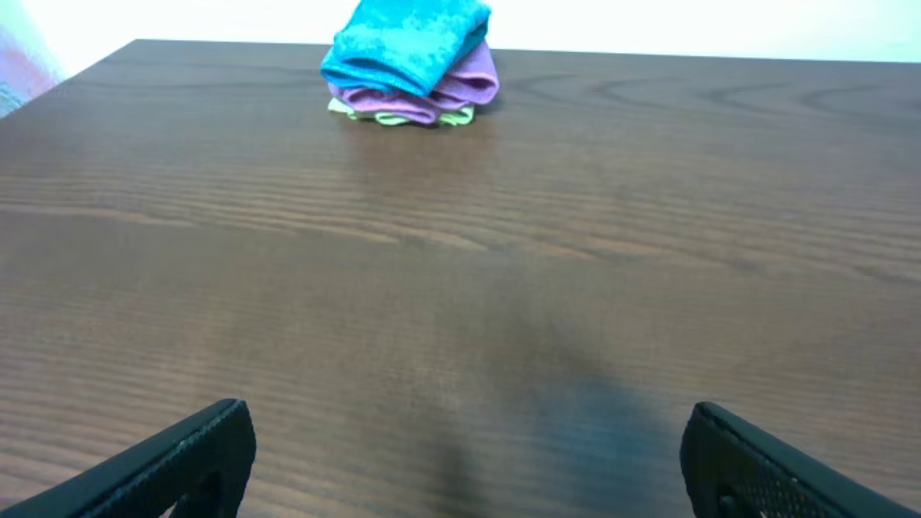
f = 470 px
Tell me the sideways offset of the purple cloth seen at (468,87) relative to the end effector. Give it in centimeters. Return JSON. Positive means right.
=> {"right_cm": 0.4}
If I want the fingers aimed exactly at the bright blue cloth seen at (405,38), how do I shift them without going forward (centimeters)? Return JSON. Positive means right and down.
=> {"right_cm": -4.9, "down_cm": -6.8}
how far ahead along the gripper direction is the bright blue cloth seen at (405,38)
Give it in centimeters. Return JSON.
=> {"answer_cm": 36.0}
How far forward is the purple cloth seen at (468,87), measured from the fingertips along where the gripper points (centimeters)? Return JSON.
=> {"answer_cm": 38.0}
